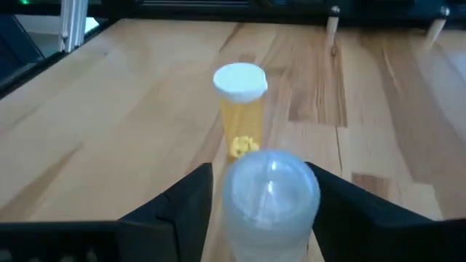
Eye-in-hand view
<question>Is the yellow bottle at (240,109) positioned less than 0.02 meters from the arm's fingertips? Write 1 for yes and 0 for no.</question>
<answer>0</answer>
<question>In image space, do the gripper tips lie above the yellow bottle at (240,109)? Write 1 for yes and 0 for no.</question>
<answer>0</answer>
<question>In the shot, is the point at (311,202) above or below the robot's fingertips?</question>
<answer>below</answer>
